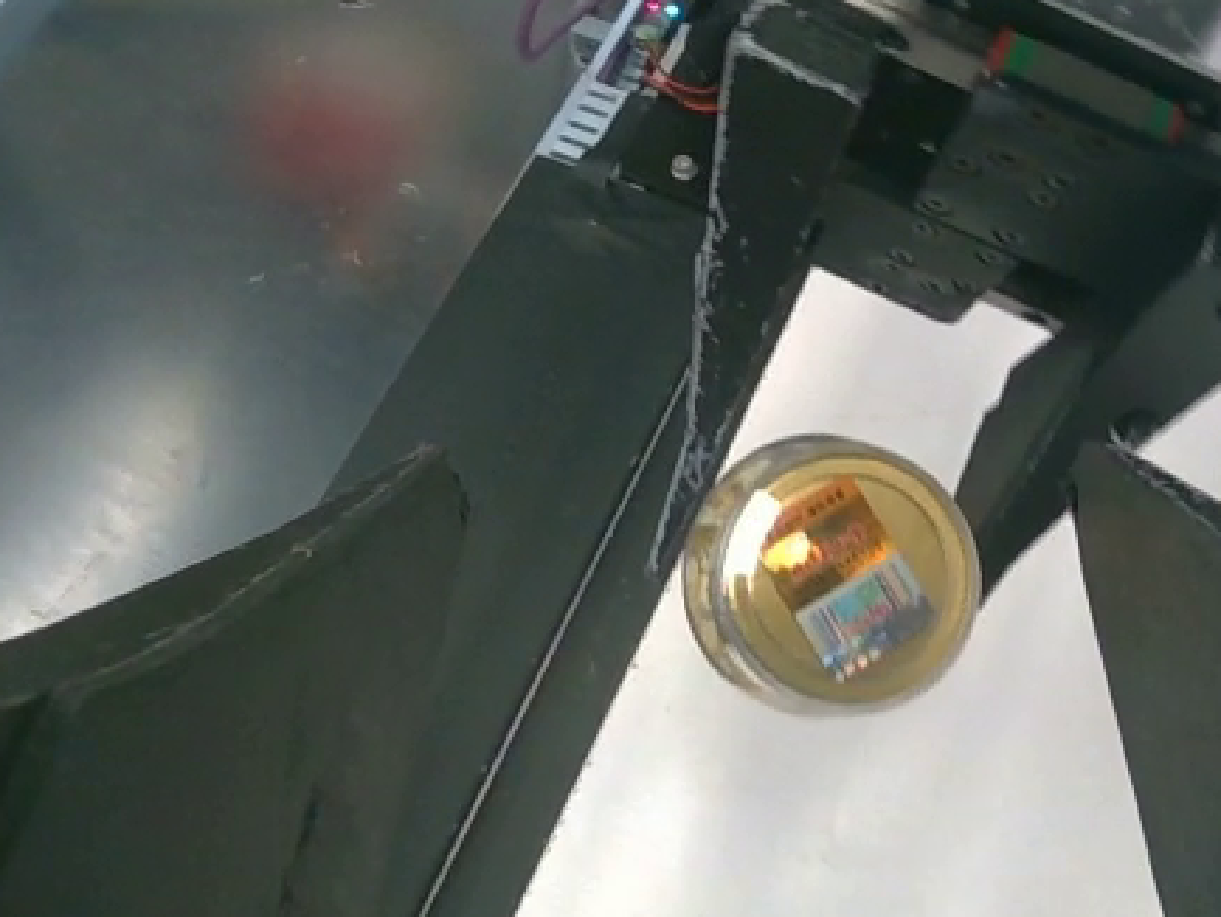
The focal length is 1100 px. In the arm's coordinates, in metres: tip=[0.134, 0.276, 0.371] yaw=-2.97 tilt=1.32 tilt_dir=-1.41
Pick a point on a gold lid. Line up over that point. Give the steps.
Gold lid: pixel (825, 566)
Going straight down, the gripper lands at: (764, 508)
Error right in the picture: about 0.009 m
Error up in the picture: about -0.008 m
Picture right, in the arm's axes = (cos(yaw), sin(yaw)) = (cos(-2.97), sin(-2.97)) = (-0.985, -0.171)
Picture up, in the arm's axes = (-sin(yaw), cos(yaw)) = (0.171, -0.985)
Move = error right * picture right + error up * picture up = 0.009 * (-0.985, -0.171) + (-0.008) * (0.171, -0.985) = (-0.010, 0.006) m
Goal = tip + move = (0.134, 0.276) + (-0.010, 0.006) = (0.124, 0.282) m
Distance to move = sqrt((-0.010)^2 + 0.006^2) = 0.012 m
Lined up already (within 0.02 m)? 0.012 < 0.02, so yes
